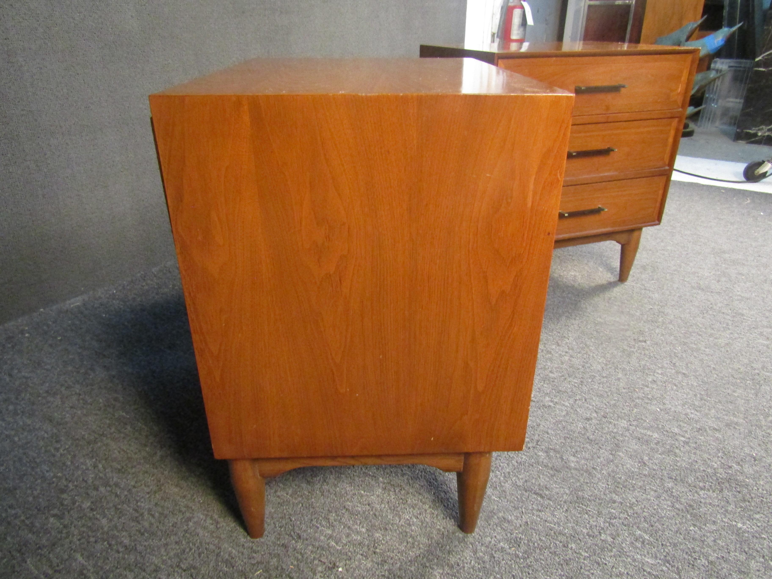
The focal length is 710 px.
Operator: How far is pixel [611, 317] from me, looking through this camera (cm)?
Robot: Approximately 190.6 centimeters.
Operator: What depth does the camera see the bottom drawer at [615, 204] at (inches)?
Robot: Approximately 74.0 inches.
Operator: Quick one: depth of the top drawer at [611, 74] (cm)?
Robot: Approximately 171.4 centimeters.
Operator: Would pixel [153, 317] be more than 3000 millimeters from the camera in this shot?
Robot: No.
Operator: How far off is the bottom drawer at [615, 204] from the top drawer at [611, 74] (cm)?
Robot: Approximately 34.6 centimeters.
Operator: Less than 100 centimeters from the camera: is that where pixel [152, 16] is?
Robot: No.
